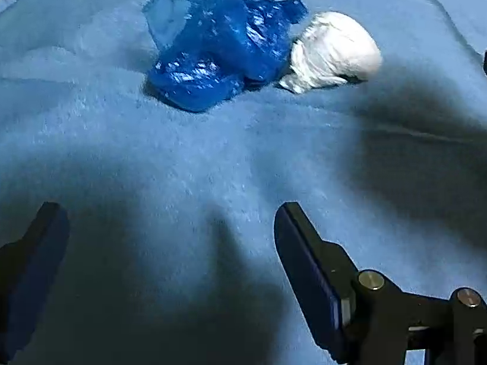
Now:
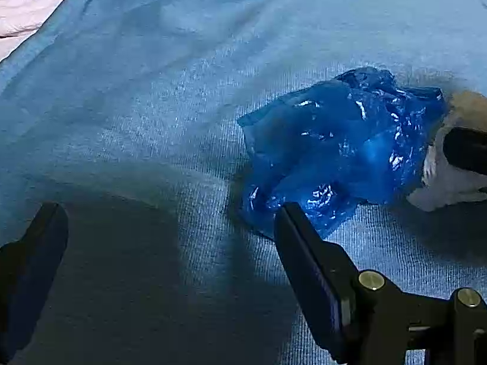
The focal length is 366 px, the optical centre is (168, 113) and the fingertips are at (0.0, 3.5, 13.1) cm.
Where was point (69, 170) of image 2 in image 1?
[32, 86]
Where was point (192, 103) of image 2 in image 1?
[123, 30]
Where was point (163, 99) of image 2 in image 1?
[102, 29]
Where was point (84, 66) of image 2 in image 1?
[41, 15]
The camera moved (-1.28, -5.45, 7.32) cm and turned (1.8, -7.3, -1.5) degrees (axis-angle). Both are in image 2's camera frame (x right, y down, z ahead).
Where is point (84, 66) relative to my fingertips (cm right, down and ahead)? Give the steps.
Same point in image 1: (41, 15)
Lens distortion: too large to triangulate
Depth by eye ≈ 29.1 cm
Right of the camera ≈ -6.9 cm
Down from the camera ≈ -3.8 cm
Offset = (right, down, depth) - fingertips = (-6.9, -3.8, 29.1) - (0.0, 3.5, 13.1) = (-6.9, -7.3, 16.0) cm
Between the fingers? no
